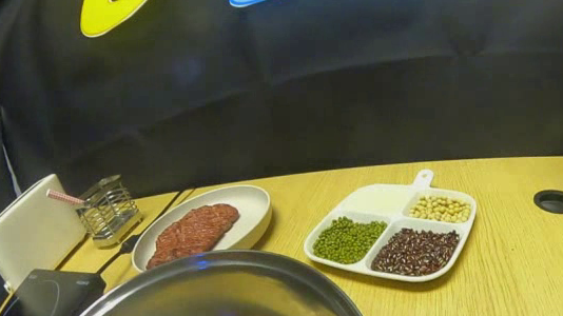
### Give the range difference of pixel (334,154) relative to pixel (389,297). In cm, please. Write numbers in words.
thirty-two centimetres

### Give the range difference of pixel (321,123) relative to pixel (508,196). In cm, please. Write numbers in words.
twenty-two centimetres

### Give the range difference of pixel (273,124) relative to pixel (149,257). In cm, please. Write numbers in words.
sixteen centimetres

### What's the depth of pixel (554,289) in this frame (cm)? Write numbers in words.
nineteen centimetres

